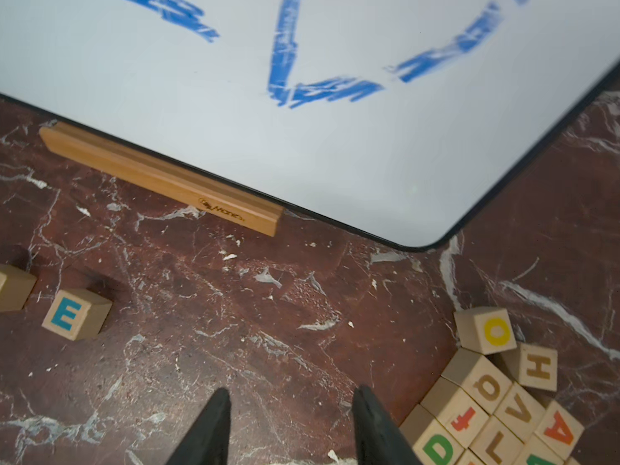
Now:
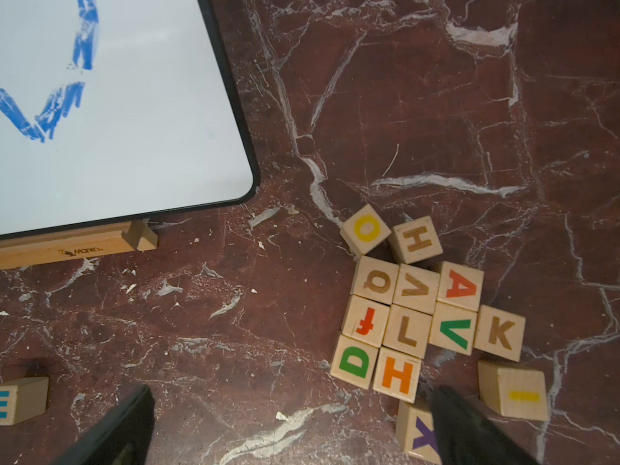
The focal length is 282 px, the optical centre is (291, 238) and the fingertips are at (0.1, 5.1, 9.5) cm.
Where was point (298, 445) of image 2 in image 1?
out of view
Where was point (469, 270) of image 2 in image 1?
[573, 420]
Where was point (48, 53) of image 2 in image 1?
[380, 49]
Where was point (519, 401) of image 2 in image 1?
out of view
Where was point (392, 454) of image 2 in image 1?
out of view
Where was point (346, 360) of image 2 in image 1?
[431, 445]
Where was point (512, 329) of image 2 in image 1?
out of view
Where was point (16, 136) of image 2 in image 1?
[257, 87]
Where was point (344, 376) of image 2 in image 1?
[424, 459]
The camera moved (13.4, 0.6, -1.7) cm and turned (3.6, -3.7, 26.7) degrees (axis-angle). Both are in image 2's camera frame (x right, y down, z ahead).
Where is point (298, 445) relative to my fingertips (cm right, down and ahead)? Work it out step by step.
Same point in image 1: out of view, so can't triangulate
Depth ≈ 23.3 cm
Right of the camera ≈ 0.6 cm
Down from the camera ≈ 15.9 cm
Offset = (right, down, depth) − fingertips = (0.6, 15.9, 23.3) − (0.1, 5.1, 9.5) = (0.5, 10.8, 13.8) cm
Is that point where the fingertips would close? no
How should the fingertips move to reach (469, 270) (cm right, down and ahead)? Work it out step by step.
Same point in image 1: (573, 420)
Lens distortion: small
With the camera's turn undone = (573, 420) rotated by (-3.6, 3.7, -26.7) degrees = (685, 291)
Disparity in x = 685 − 469 = 216 px
Pixels from centre = 685 − 291 = 394 px
Depth = (focal length × move right − pixels from centre × move ahead) ÷ disparity = (282 × 13.4 − 394 × (-1.7)) ÷ 216 = (3778.8 − (-669.8)) ÷ 216 = 4448.6 ÷ 216 = 20.6 cm
Right of the camera ≈ 13.1 cm
Down from the camera ≈ 2.2 cm
Offset = (right, down, depth) − fingertips = (13.1, 2.2, 20.6) − (0.1, 5.1, 9.5) = (13.0, -2.9, 11.1) cm
Is that point where the fingertips would close? no
